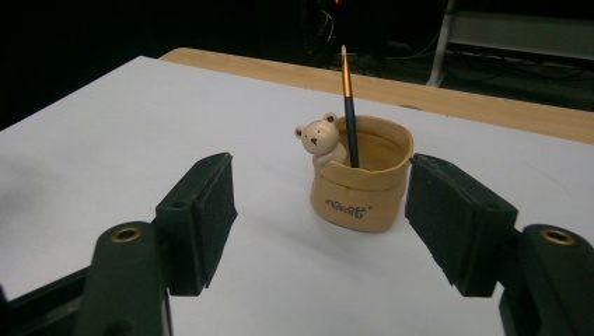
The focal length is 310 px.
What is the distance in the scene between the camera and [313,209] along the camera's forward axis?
0.965 feet

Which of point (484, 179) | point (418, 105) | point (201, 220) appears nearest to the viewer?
point (201, 220)

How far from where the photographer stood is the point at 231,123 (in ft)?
1.369

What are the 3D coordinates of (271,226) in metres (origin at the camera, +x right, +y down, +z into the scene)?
(-0.024, 0.055, 0.287)

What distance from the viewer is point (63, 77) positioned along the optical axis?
2.797 ft

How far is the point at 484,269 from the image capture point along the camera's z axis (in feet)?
0.239

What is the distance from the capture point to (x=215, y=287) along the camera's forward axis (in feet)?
0.817

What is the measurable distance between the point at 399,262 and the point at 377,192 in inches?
2.56

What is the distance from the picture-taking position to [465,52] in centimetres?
186.6

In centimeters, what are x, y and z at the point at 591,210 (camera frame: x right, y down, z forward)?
(25.1, 3.7, 25.8)

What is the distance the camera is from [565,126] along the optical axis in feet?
1.206

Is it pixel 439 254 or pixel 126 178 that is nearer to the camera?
pixel 439 254

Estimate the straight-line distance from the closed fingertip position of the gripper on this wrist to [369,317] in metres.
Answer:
0.152

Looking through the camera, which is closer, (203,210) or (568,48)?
(203,210)

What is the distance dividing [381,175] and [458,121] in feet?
0.681

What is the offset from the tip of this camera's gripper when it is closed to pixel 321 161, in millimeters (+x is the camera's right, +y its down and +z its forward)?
(10, -11, 116)

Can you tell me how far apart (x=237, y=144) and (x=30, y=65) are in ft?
2.533

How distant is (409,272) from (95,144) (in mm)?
424

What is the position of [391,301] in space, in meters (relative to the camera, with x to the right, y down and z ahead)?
(0.070, 0.099, 0.224)

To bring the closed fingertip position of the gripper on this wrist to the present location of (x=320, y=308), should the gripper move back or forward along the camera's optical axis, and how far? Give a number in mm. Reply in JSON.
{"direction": "forward", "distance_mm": 114}

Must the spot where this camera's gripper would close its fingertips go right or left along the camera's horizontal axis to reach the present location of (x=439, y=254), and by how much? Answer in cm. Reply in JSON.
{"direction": "right", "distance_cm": 3.2}

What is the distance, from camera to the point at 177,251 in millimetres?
72

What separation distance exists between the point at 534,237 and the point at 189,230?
7.5cm

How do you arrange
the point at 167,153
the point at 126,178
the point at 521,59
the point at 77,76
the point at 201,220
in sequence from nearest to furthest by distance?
the point at 201,220 → the point at 126,178 → the point at 167,153 → the point at 77,76 → the point at 521,59

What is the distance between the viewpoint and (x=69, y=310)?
61mm

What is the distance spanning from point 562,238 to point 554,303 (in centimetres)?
2.2

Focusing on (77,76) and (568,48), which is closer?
(77,76)
